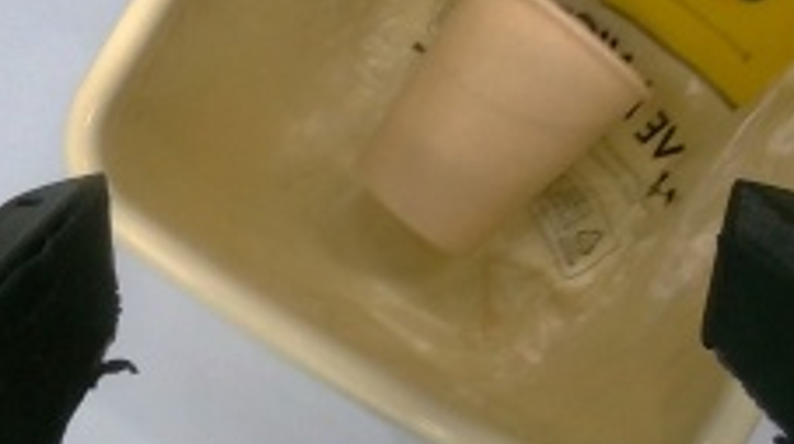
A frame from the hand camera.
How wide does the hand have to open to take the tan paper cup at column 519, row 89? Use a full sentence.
The span of the tan paper cup at column 519, row 89 from edge to edge is 0.057m.
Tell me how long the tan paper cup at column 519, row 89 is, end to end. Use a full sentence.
The longest visible dimension of the tan paper cup at column 519, row 89 is 0.083m.
